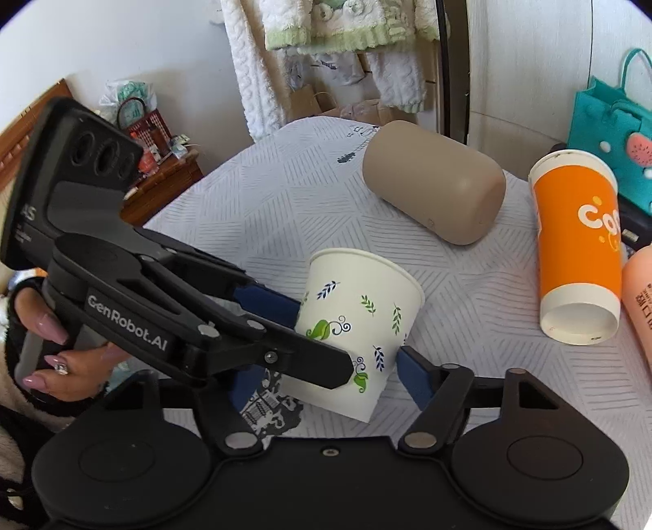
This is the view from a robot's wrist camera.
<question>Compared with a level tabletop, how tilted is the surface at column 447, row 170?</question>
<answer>About 29°.</answer>
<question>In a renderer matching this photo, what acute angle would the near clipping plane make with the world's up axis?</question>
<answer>About 49°.</answer>
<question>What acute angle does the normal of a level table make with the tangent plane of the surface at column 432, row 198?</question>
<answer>About 16°.</answer>
